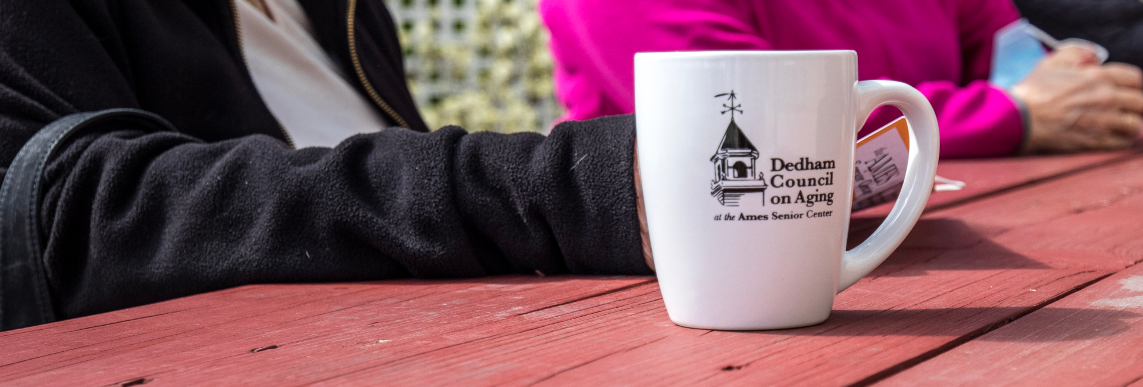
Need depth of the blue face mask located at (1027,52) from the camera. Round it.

around 1.13 m

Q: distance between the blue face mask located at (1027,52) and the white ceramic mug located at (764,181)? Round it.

around 0.76 m

